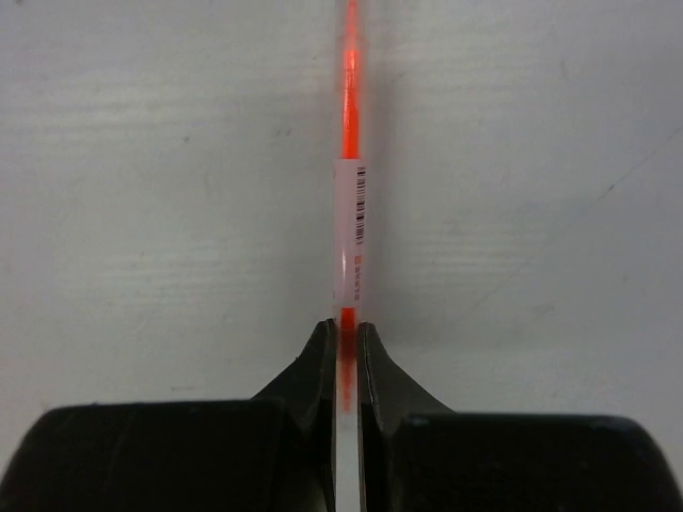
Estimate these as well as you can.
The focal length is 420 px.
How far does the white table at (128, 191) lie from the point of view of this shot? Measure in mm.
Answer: Approximately 148 millimetres
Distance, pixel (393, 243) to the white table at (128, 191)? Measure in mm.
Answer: Approximately 96 millimetres
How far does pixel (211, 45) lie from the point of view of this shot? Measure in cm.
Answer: Approximately 13.2 centimetres
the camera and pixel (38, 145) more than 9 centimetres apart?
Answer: Yes
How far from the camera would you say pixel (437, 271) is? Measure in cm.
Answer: Approximately 15.5 centimetres
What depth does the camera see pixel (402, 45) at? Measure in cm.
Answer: Approximately 13.1 centimetres
